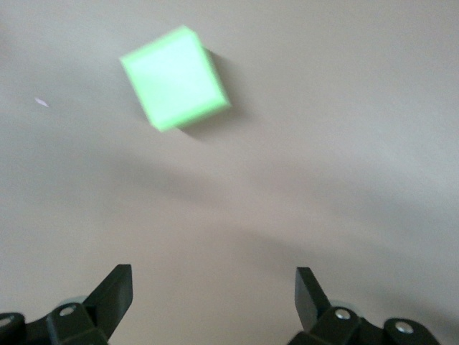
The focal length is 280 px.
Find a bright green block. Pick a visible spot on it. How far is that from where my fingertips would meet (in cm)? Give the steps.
Where the fingertips would meet: pixel (214, 280), depth ≈ 16.4 cm
Bright green block: pixel (171, 72), depth ≈ 21.9 cm
Ahead = object depth − fingertip depth = 21.9 − 16.4 = 5.5 cm
Right of the fingertips ≈ -3.8 cm
Down from the fingertips ≈ -14.4 cm
Total distance = √(ahead² + right² + down²) = √(5.5² + (-3.8)² + (-14.4)²) = 15.9 cm
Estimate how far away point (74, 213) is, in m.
0.313
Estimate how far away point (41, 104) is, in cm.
29.4
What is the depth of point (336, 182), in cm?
28.3
